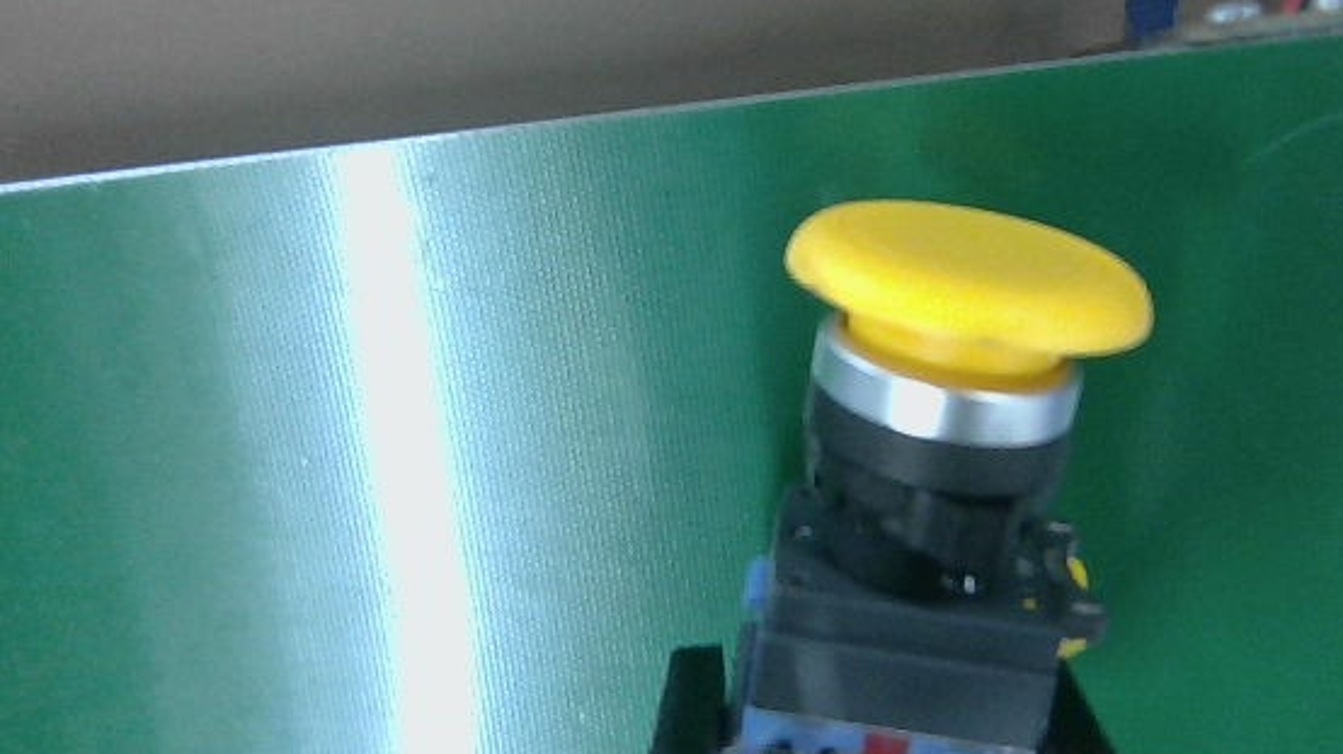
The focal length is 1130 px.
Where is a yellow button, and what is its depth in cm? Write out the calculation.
Pixel: (966, 296)
Opposite edges: (793, 275), (1149, 320)
Size in pixels = sqrt((1149 - 793)**2 + (320 - 275)**2) = 359 px
True size ~ 4.3 cm
Depth = focal length * true size / size in pixels = 1130 * 4.3 / 359 = 13.5 cm
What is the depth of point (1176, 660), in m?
0.17
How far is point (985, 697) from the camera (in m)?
0.13
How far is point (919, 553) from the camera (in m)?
0.13
